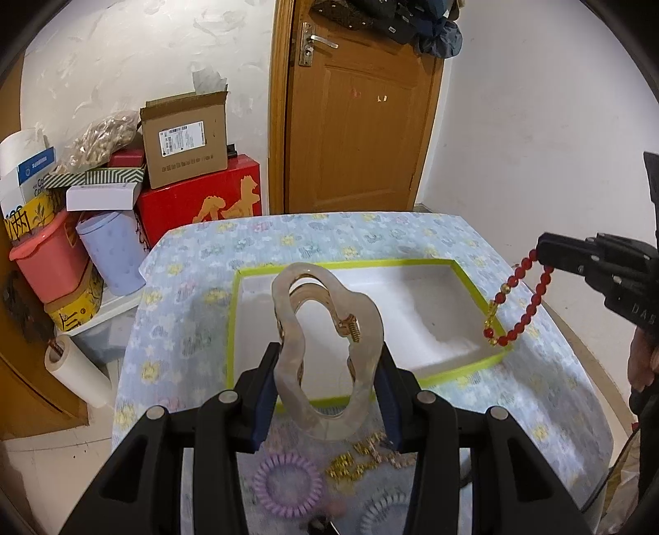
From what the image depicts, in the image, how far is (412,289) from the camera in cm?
30.9

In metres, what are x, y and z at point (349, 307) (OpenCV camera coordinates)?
(0.011, 0.011, 0.113)

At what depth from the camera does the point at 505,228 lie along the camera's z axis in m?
1.06

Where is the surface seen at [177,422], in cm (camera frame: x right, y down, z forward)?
(-4.9, 4.6, 6.4)

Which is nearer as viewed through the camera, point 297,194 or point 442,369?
point 442,369

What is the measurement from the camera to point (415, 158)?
123.3cm

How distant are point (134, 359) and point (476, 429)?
285 mm

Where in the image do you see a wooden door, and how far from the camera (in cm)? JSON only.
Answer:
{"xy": [354, 124], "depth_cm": 91.0}

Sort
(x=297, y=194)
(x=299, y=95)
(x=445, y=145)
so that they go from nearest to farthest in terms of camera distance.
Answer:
(x=299, y=95) → (x=297, y=194) → (x=445, y=145)

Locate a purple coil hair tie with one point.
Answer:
(288, 484)

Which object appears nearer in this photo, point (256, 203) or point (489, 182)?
point (256, 203)

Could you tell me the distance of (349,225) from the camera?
0.41 meters

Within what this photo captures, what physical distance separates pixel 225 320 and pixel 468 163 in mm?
1413

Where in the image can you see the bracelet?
(519, 305)

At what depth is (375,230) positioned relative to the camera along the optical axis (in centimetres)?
41.0

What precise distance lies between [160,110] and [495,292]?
2.690 ft

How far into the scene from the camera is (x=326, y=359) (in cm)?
22.9

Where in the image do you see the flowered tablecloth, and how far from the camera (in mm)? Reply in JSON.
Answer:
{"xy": [197, 305], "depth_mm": 264}

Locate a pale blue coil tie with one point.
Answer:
(379, 512)

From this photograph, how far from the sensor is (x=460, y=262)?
36.9cm

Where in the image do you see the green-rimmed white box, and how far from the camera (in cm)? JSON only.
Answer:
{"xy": [474, 288], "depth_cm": 27.7}

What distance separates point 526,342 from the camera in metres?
0.25
